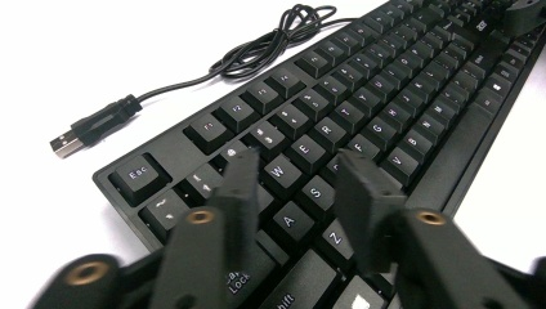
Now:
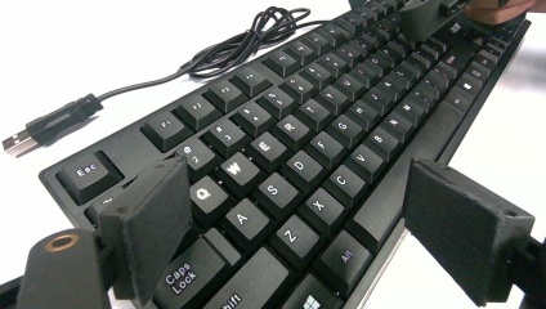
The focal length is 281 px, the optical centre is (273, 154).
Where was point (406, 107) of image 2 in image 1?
[437, 109]
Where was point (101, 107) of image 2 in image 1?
[140, 108]
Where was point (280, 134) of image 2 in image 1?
[317, 137]
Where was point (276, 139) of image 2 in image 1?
[314, 142]
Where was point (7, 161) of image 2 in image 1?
[55, 162]
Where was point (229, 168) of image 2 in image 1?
[273, 170]
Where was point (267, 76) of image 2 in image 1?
[300, 77]
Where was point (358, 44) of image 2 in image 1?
[387, 44]
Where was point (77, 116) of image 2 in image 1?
[119, 117]
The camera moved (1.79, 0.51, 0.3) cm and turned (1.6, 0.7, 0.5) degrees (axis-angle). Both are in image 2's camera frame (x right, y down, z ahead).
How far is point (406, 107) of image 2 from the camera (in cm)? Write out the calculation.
Match in image 1: (437, 109)
Lens distortion: small
Corrected for the turn = (437, 109) rotated by (-1.6, -0.7, -0.5) degrees = (431, 116)
Parallax in x = 431 - 406 = 25 px
Pixels from centre = 431 - 273 = 158 px
Depth = (focal length · move right - pixels from centre · move ahead) / parallax = (281 · 1.79 - 158 · 0.3) / 25 = (502.99 - 47.4) / 25 = 455.59 / 25 = 18.2 cm
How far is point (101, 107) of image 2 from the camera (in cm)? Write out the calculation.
Match in image 1: (140, 108)
Lens distortion: small
Corrected for the turn = (140, 108) rotated by (-1.6, -0.7, -0.5) degrees = (136, 117)
Parallax in x = 136 - 101 = 35 px
Pixels from centre = 136 - 273 = -137 px
Depth = (focal length · move right - pixels from centre · move ahead) / parallax = (281 · 1.79 - (-137) · 0.3) / 35 = (502.99 - (-41.1)) / 35 = 544.09 / 35 = 15.5 cm
